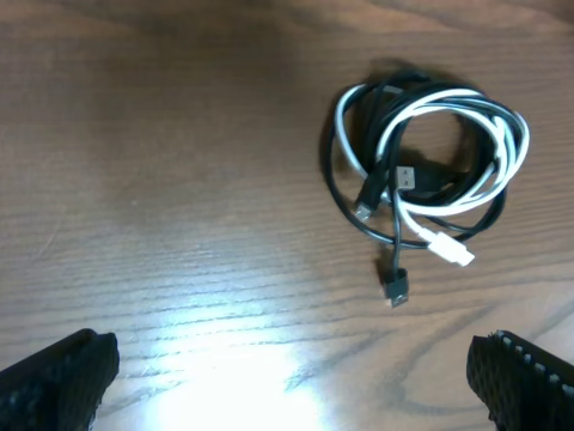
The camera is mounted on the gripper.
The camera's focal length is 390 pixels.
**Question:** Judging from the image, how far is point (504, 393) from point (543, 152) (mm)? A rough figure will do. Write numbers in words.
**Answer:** two hundred thirty-one millimetres

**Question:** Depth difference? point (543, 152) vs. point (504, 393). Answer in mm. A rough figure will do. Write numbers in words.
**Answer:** one hundred seventy-four millimetres

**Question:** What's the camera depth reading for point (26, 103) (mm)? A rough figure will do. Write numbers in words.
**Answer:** one hundred eighty-six millimetres

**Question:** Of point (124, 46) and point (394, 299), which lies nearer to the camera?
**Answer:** point (124, 46)

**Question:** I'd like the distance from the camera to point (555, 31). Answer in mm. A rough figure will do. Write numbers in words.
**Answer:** two hundred fifty-five millimetres

